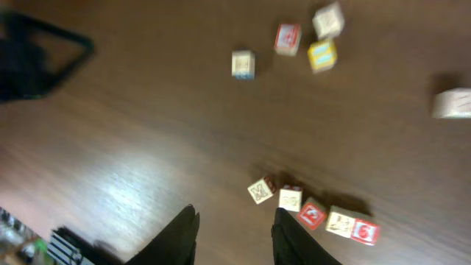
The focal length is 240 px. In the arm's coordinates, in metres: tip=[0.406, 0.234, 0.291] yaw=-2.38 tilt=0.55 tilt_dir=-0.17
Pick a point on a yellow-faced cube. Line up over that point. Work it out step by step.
Yellow-faced cube: pixel (321, 52)
Spot straight below the gripper: (299, 155)
Error right in the picture ≈ 0.033 m
Error up in the picture ≈ 0.147 m
Picture right, in the arm's axes = (cos(yaw), sin(yaw)) = (cos(-2.38), sin(-2.38)) = (-0.724, -0.690)
Picture up, in the arm's axes = (-sin(yaw), cos(yaw)) = (0.690, -0.724)
Move = error right × picture right + error up × picture up = 0.033 × (-0.724, -0.690) + 0.147 × (0.690, -0.724) = (0.078, -0.129) m
Target = tip + move = (0.406, 0.234) + (0.078, -0.129) = (0.484, 0.105) m
Length of the move = √(0.078² + (-0.129)²) = 0.151 m
Lined up already (within 0.02 m)? 0.151 ≥ 0.02, so no
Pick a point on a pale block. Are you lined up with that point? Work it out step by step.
Pale block: pixel (453, 99)
Spot straight below the gripper: (299, 155)
Error right in the picture ≈ 0.182 m
Error up in the picture ≈ 0.075 m
Picture right, in the arm's axes = (cos(yaw), sin(yaw)) = (cos(-2.38), sin(-2.38)) = (-0.724, -0.690)
Picture up, in the arm's axes = (-sin(yaw), cos(yaw)) = (0.690, -0.724)
Move = error right × picture right + error up × picture up = 0.182 × (-0.724, -0.690) + 0.075 × (0.690, -0.724) = (-0.080, -0.180) m
Target = tip + move = (0.406, 0.234) + (-0.080, -0.180) = (0.326, 0.054) m
Length of the move = √((-0.080)² + (-0.180)²) = 0.197 m
Lined up (within 0.02 m)? 0.197 ≥ 0.02, so no
